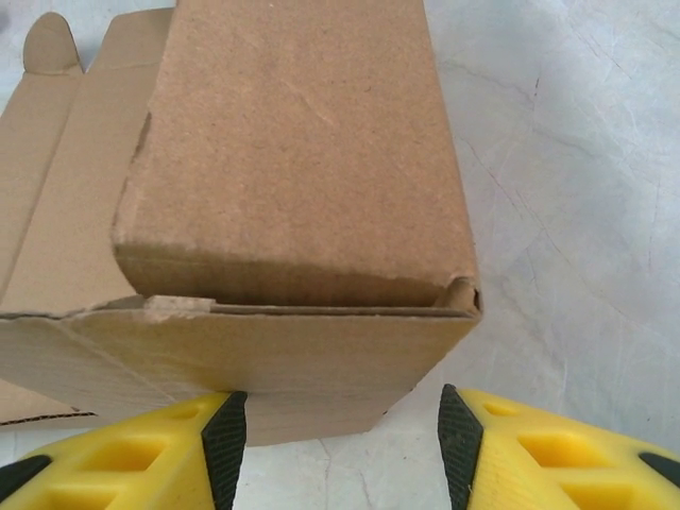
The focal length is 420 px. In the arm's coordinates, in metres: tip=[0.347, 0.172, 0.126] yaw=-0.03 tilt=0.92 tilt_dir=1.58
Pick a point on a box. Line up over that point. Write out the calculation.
Box: pixel (114, 353)
Going straight down, the gripper lands at: (352, 440)
Error right in the picture ≈ -0.038 m
Error up in the picture ≈ 0.008 m
Picture right, in the arm's axes = (cos(yaw), sin(yaw)) = (cos(-0.03), sin(-0.03)) = (1.000, -0.030)
Picture up, in the arm's axes = (-sin(yaw), cos(yaw)) = (0.030, 1.000)
Move = error right × picture right + error up × picture up = -0.038 × (1.000, -0.030) + 0.008 × (0.030, 1.000) = (-0.038, 0.009) m
Target = tip + move = (0.347, 0.172) + (-0.038, 0.009) = (0.309, 0.181) m
Length of the move = √((-0.038)² + 0.009²) = 0.039 m
Lined up to begin with (within 0.02 m)? 0.039 ≥ 0.02, so no
